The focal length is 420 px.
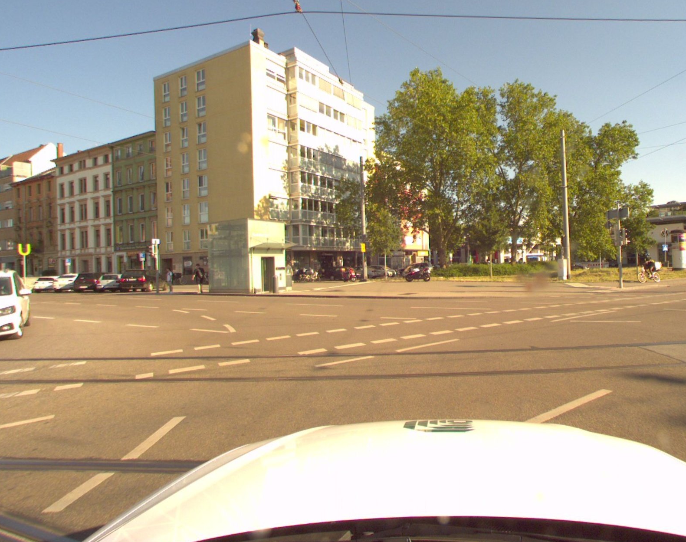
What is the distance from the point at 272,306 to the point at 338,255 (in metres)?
34.7

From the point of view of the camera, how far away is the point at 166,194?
51213 millimetres

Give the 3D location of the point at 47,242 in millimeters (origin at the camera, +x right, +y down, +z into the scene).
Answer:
(-39620, -3995, 68453)

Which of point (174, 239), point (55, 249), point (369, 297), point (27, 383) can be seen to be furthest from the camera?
point (55, 249)

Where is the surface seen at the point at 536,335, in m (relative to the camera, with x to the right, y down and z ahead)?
(3.78, 1.25, 7.64)

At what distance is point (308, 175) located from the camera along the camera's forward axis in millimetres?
47785

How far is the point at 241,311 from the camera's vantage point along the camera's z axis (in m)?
15.4

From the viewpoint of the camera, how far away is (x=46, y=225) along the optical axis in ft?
223

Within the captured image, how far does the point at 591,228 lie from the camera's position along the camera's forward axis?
38.9 meters

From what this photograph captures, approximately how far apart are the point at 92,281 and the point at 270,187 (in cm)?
1629

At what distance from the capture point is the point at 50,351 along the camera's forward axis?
33.3ft

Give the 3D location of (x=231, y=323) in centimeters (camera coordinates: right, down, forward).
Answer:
(-285, 140, 1232)

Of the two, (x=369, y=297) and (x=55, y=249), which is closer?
(x=369, y=297)

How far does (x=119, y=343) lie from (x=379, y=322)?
225 inches

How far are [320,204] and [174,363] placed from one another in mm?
40348

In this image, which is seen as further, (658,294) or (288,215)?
(288,215)

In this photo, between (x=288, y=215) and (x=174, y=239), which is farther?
(x=174, y=239)

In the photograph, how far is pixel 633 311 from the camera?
9.71 m

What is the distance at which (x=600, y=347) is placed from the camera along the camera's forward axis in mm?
6314

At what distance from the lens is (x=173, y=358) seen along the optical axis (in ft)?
27.3

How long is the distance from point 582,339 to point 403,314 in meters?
5.52

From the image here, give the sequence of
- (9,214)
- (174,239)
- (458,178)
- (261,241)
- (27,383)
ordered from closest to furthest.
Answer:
(27,383) < (261,241) < (458,178) < (174,239) < (9,214)

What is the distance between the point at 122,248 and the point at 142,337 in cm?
5005
